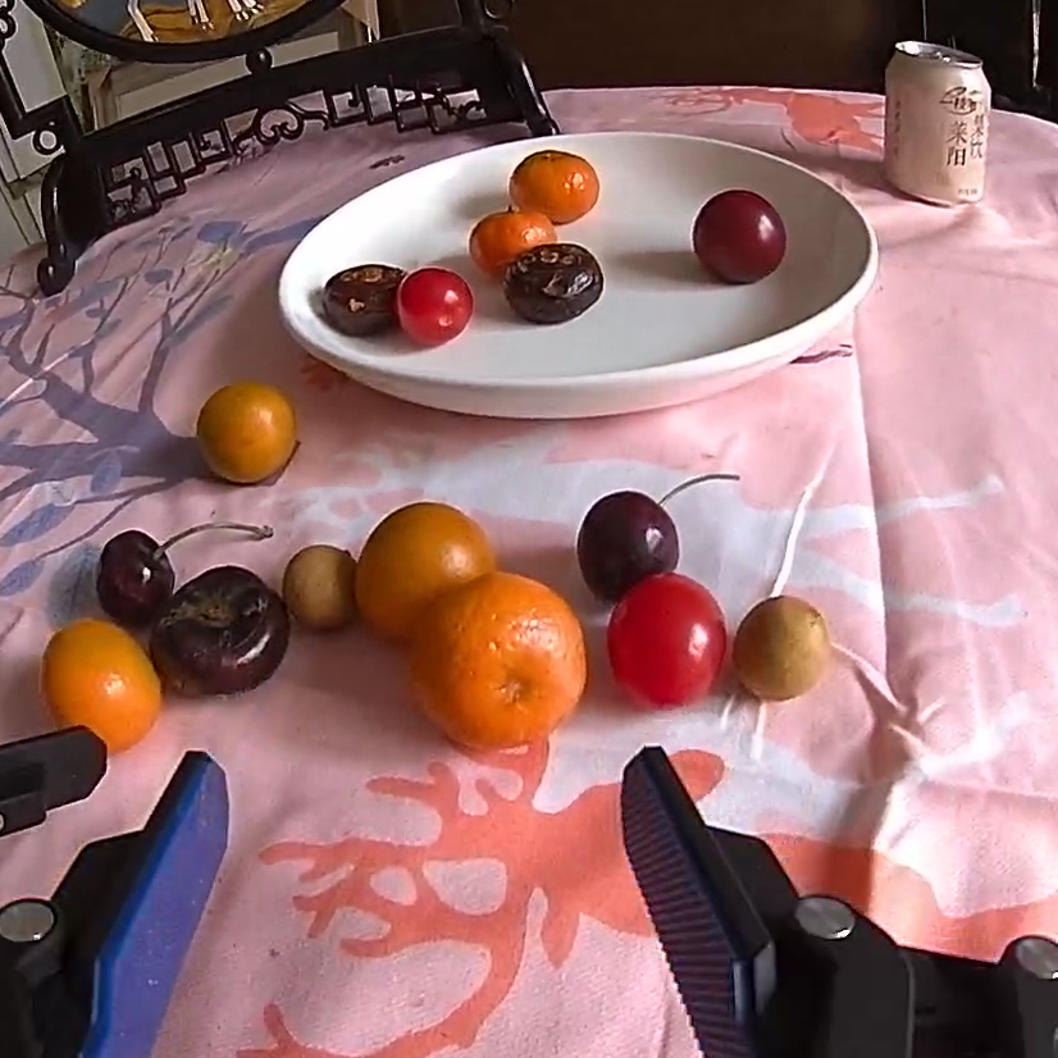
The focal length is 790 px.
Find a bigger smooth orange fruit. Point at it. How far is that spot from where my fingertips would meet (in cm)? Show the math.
Where the fingertips would meet: pixel (437, 784), depth ≈ 12.9 cm
Bigger smooth orange fruit: pixel (501, 667), depth ≈ 16.8 cm
Forward = object depth − fingertip depth = 16.8 − 12.9 = 3.9 cm
Right of the fingertips ≈ 1.4 cm
Down from the fingertips ≈ -1.5 cm
Total distance = √(forward² + right² + down²) = √(3.9² + 1.4² + (-1.5)²) = 4.4 cm
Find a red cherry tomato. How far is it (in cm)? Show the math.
Pixel: (665, 638)
Edges: (646, 580), (687, 703)
Size in pixels = √((687 − 646)² + (703 − 580)²) = 130 px
Physical size ≈ 3.1 cm
Depth = focal length × physical size / size in pixels = 790 × 3.1 / 130 = 18.8 cm
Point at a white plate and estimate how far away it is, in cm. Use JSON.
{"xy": [665, 332], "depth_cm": 28.6}
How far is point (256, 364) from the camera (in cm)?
33.6
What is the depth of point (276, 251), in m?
0.413
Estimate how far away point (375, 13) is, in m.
1.060
